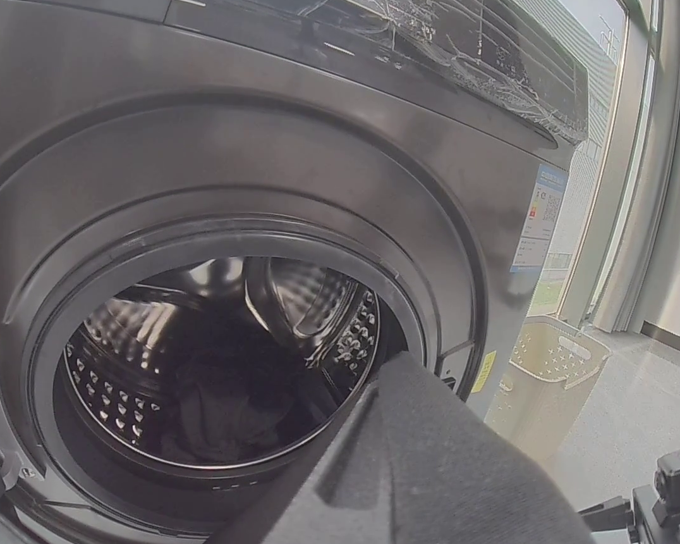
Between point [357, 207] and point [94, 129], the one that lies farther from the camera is point [357, 207].
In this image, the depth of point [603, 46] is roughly 113.2 cm.
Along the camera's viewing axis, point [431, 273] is 26.2 cm out.
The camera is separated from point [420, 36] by 16.0 cm.
